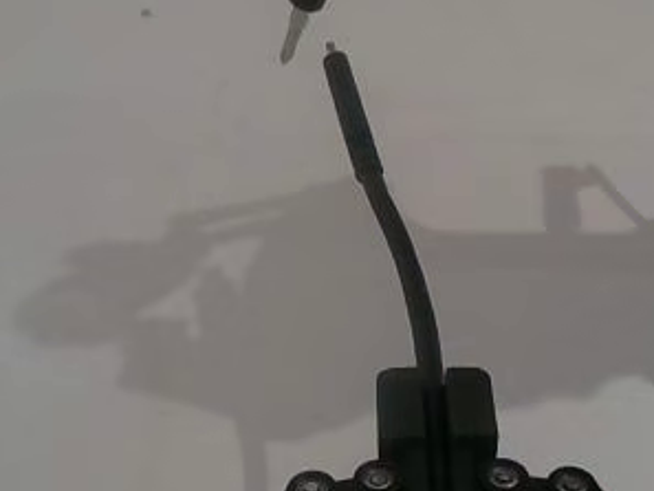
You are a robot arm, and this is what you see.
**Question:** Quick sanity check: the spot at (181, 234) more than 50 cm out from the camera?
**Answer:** No.

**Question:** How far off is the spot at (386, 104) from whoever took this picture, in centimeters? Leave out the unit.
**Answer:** 32.9

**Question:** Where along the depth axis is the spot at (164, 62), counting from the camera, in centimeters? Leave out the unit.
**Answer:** 36.7

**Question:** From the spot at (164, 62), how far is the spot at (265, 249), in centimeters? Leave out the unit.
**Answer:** 11.7

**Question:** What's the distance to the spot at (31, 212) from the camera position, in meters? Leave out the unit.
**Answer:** 0.317

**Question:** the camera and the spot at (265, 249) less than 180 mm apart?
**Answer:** No.

